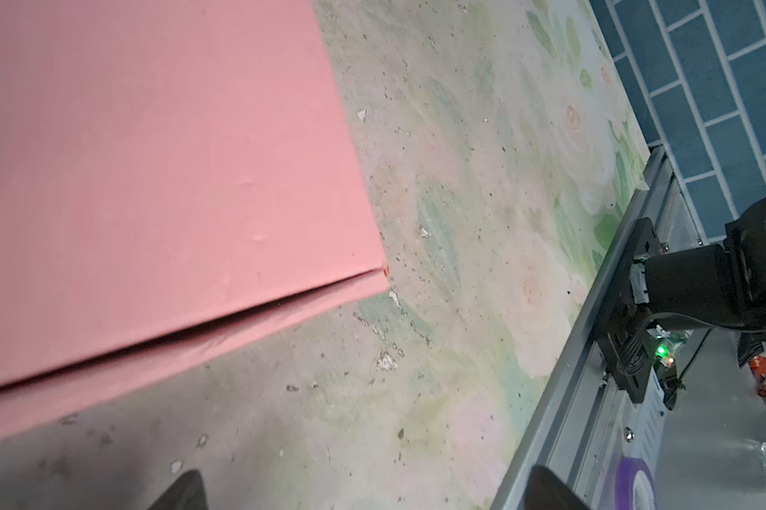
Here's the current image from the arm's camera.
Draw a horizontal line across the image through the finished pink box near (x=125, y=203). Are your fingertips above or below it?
Below.
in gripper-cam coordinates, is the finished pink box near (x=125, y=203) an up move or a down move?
Up.
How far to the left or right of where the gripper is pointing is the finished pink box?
Left 0.05m.
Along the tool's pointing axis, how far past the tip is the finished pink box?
Approximately 0.02m.
